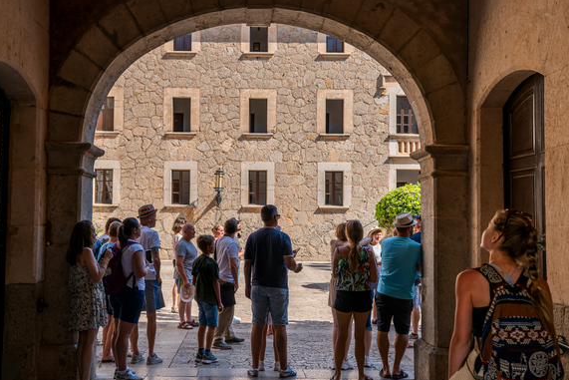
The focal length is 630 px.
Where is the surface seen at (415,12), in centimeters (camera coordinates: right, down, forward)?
(125, -171, 616)

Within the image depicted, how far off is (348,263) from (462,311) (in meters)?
3.12

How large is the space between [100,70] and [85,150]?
2.54ft

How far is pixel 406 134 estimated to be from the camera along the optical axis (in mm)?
23061

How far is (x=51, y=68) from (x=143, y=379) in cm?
307

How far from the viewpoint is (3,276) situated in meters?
5.42

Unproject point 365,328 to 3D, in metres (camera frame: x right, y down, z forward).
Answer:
(0.77, 1.32, 6.10)

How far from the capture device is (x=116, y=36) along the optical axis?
19.4ft

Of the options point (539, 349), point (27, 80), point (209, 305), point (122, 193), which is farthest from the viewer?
point (122, 193)

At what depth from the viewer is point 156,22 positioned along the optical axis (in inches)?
235

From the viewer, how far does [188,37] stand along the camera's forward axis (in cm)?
2321

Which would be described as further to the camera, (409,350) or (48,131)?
(409,350)

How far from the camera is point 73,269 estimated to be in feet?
18.1

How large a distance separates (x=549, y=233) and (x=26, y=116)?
4351 millimetres

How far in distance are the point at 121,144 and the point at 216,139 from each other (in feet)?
11.3

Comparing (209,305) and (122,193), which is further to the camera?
(122,193)

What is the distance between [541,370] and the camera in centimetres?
265

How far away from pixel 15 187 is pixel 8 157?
281 millimetres

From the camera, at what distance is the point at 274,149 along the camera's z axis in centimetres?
2273

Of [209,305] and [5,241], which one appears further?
[209,305]

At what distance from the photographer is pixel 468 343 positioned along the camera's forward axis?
9.15 ft

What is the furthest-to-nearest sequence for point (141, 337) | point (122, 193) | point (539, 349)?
point (122, 193) → point (141, 337) → point (539, 349)

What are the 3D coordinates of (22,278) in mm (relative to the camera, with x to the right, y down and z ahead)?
(-2301, 780, 5448)
